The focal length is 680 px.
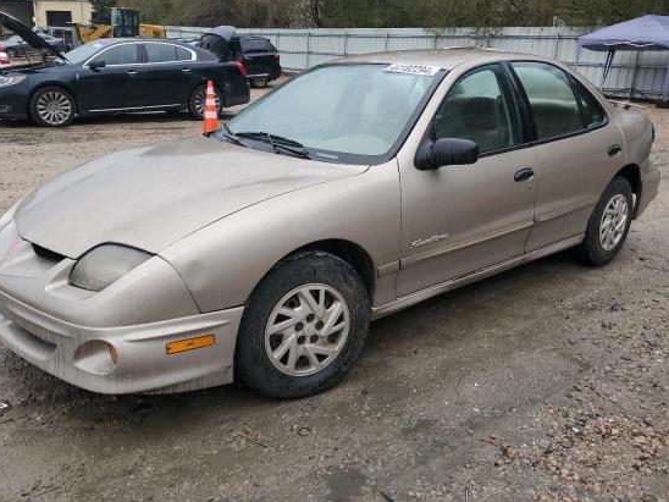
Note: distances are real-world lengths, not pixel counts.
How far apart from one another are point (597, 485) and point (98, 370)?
2.03m

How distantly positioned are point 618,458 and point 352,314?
51.8 inches

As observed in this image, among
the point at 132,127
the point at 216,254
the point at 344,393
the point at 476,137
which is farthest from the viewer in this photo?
the point at 132,127

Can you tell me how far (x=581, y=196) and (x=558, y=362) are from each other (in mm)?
1445

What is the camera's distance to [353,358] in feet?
11.2

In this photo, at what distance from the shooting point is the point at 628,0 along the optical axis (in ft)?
74.0

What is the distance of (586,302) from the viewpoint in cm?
461

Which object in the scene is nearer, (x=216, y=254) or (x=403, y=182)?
(x=216, y=254)

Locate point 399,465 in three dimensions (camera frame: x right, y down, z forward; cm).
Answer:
(27, 88, 280)

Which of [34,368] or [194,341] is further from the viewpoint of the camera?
[34,368]

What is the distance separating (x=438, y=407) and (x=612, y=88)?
2041 centimetres

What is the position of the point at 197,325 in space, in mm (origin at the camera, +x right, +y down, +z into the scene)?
(-563, 305, 2793)

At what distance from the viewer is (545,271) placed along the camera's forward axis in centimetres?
518

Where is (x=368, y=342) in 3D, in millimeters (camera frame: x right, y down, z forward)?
(192, 526, 3934)

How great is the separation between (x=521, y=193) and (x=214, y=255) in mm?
2149

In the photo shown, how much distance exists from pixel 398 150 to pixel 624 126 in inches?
96.1

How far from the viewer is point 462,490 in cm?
267

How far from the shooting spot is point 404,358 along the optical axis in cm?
375

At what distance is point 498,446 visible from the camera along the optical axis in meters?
2.97

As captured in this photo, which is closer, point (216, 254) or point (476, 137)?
point (216, 254)

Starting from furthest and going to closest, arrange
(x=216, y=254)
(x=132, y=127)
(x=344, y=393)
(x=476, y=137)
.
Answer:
(x=132, y=127) > (x=476, y=137) > (x=344, y=393) > (x=216, y=254)

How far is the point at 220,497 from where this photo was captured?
8.44ft

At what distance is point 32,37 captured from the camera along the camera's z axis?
1123 cm
